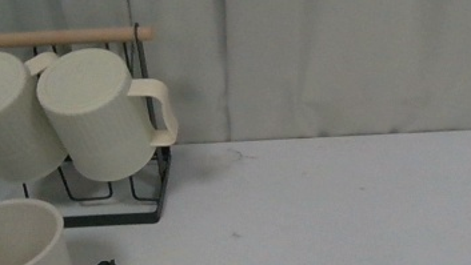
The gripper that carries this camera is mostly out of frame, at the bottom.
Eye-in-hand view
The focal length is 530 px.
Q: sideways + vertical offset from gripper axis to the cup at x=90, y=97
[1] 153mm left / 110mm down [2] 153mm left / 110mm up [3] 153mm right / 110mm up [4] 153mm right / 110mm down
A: [1]
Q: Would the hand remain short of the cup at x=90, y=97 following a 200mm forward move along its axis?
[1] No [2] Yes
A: [2]
